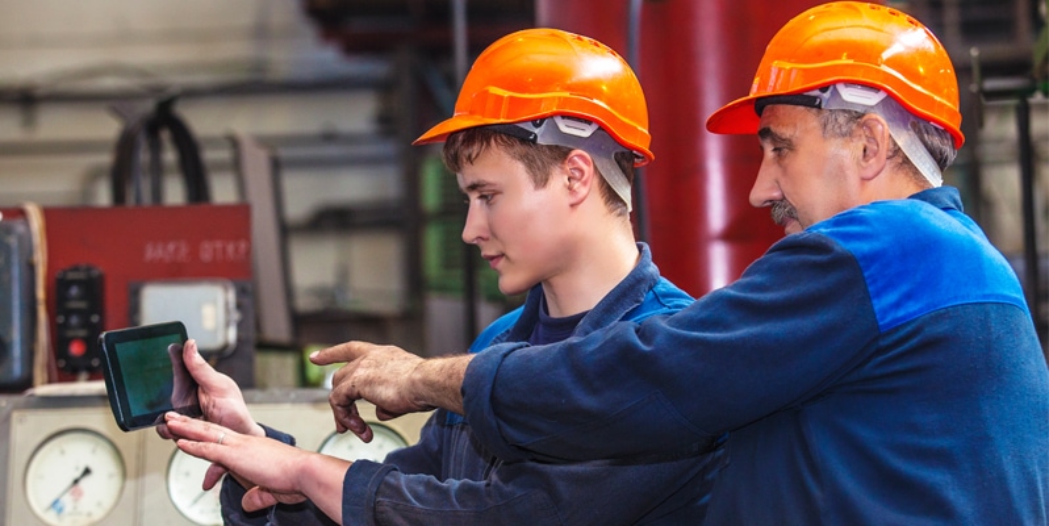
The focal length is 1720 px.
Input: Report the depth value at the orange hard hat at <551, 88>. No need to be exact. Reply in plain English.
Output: The estimated depth of the orange hard hat at <551, 88> from the camera is 2.0 m.
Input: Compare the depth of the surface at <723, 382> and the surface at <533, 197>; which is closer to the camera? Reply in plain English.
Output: Depth-wise, of the surface at <723, 382> and the surface at <533, 197>, the nearer is the surface at <723, 382>.
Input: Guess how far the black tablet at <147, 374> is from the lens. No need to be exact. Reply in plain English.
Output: By my estimate, the black tablet at <147, 374> is 2.1 m from the camera.
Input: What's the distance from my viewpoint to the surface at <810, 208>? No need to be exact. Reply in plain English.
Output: The range from the camera to the surface at <810, 208> is 1.9 m.
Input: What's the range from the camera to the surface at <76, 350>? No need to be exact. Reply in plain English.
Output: The camera depth at the surface at <76, 350> is 3.1 m.
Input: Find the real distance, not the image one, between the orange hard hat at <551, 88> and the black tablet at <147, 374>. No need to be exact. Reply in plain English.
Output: The black tablet at <147, 374> lies at a distance from the orange hard hat at <551, 88> of about 0.6 m.
